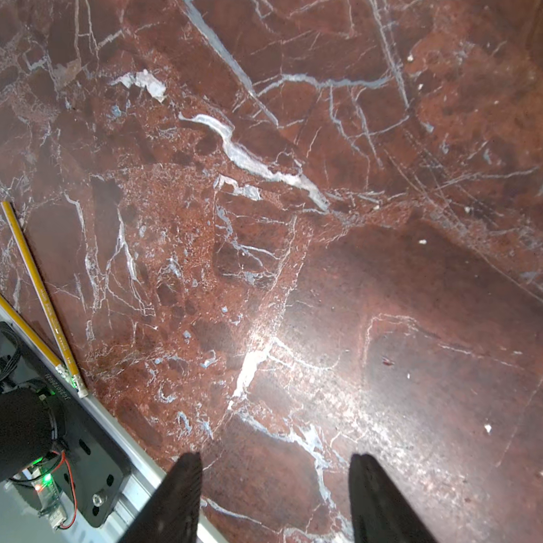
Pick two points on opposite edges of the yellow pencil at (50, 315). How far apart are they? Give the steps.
Actual size ≈ 18.7 cm
Edges: (4, 201), (84, 396)
Apparent size = √((84 - 4)² + (396 - 201)²) = 211 px
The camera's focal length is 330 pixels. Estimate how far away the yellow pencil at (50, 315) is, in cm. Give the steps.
Distance = focal length · actual size / apparent size = 330 · 18.7 / 211 = 29.2 cm
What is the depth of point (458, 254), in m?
0.173
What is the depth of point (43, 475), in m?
0.285
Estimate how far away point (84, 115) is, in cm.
26.9
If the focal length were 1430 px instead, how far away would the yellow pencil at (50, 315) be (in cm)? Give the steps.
Distance = focal length · actual size / apparent size = 1430 · 18.7 / 211 = 126.7 cm
